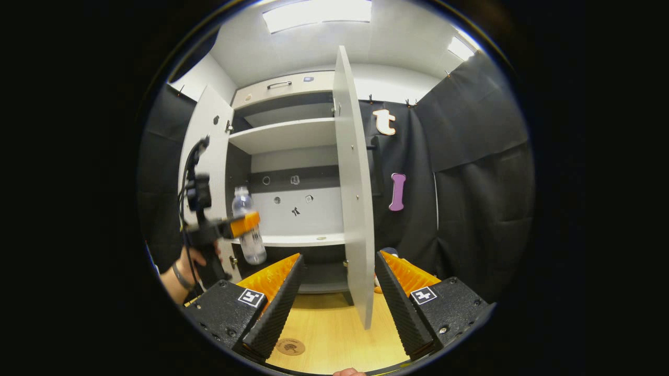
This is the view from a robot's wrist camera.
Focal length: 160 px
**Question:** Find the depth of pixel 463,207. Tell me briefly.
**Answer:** Roughly 0.730 m.

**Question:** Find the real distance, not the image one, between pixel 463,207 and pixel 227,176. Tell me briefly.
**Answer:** Straight line: 1.311 m.

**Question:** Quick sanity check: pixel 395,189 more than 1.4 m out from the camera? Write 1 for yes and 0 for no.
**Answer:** 0

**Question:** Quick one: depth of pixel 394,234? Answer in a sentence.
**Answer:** I'd estimate 1.036 m.

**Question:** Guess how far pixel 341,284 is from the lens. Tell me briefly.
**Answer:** 0.505 m.

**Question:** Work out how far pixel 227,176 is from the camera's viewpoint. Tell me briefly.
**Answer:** About 0.566 m.

